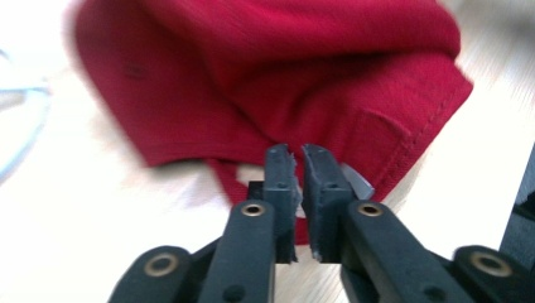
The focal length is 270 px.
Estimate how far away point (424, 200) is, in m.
0.140
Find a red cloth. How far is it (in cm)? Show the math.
Position in the image: (229, 77)
Edge pixels: (106, 101), (462, 101)
Size in pixels = 462 − 106 = 356 px
Real size ≈ 14.5 cm
Distance from the camera = focal length × real size ÷ size in pixels = 270 × 14.5 ÷ 356 = 11.0 cm
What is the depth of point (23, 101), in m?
0.150
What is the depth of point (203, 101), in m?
0.134
